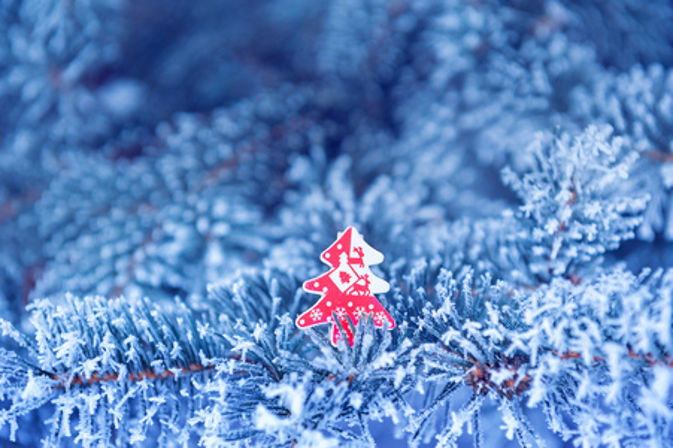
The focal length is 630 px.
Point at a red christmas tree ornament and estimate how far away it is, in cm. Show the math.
Location: (346, 287)
Edge pixels: (335, 344), (358, 233)
Span in pixels = √((358 - 335)² + (344 - 233)²) = 113 px
Physical span ≈ 4.2 cm
Distance from the camera = focal length × physical span / span in pixels = 630 × 4.2 / 113 = 23.4 cm
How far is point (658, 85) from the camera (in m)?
0.281
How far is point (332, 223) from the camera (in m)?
0.302
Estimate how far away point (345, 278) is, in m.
0.237
